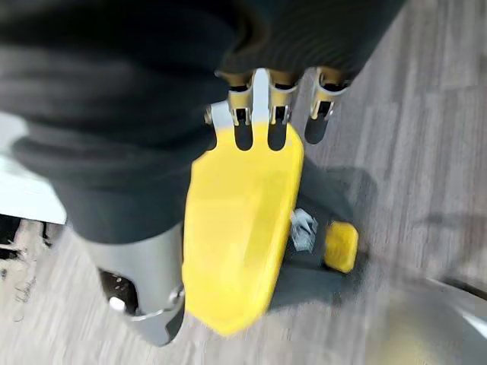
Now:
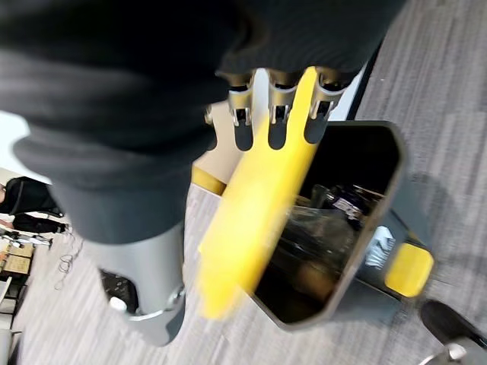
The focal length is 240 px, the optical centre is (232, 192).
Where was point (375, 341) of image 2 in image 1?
[322, 323]
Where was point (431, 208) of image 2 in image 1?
[358, 195]
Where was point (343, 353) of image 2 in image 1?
[297, 338]
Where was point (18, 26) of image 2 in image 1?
on the gripper
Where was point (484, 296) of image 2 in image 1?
[407, 269]
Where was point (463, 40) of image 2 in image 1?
hidden
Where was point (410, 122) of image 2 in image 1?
[336, 116]
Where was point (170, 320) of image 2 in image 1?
on the gripper
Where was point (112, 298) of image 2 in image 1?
on the gripper
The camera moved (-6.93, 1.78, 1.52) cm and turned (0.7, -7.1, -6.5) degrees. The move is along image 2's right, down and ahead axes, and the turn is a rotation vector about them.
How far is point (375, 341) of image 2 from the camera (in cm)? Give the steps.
Same point in image 1: (322, 323)
Lens distortion: small
With the camera's turn undone = (322, 323) rotated by (-0.7, 7.1, 6.5) degrees = (342, 346)
Parallax in x = 342 - 375 = -33 px
Pixels from centre = 342 - 232 = 110 px
Depth = (focal length * move right - pixels from centre * move ahead) / parallax = (240 * (-6.93) - 110 * 1.52) / (-33) = (-1663.2 - 167.2) / (-33) = -1830.4 / (-33) = 55.5 cm
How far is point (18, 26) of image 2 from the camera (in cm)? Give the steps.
Same point in image 1: it moves with the camera, so can't triangulate
Depth by eye ~ 3.4 cm
